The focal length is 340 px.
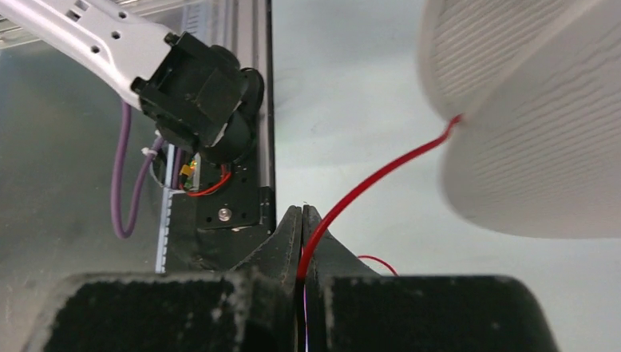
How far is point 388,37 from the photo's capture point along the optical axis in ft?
1.383

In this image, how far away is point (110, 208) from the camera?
0.406 metres

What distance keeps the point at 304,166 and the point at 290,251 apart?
28.9 cm

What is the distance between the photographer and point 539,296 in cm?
29.5

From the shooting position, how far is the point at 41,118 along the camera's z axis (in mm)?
485

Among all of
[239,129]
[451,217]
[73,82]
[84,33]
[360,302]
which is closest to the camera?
[360,302]

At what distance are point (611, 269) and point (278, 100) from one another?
36.2 cm

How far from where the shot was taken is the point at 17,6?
23.7cm

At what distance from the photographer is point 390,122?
1.248 ft

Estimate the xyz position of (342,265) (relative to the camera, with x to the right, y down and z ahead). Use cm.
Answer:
(0.8, 2.1, 8.2)

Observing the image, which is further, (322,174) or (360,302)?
(322,174)

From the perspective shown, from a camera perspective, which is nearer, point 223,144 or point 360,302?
point 360,302

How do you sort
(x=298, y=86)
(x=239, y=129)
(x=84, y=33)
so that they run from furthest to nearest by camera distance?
1. (x=298, y=86)
2. (x=239, y=129)
3. (x=84, y=33)

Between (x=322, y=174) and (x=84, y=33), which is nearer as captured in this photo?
(x=84, y=33)

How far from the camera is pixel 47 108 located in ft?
1.610

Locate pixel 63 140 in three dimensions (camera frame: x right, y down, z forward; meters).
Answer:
(-0.341, -0.048, 0.461)

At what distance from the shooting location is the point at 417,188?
0.348 meters

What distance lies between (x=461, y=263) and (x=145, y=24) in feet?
1.108

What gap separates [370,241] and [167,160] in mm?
261

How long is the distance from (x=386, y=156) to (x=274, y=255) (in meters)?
0.294

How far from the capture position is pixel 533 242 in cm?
31.1

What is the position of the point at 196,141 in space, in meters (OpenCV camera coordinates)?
(-0.101, -0.030, 0.302)

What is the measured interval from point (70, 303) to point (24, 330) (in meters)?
0.474
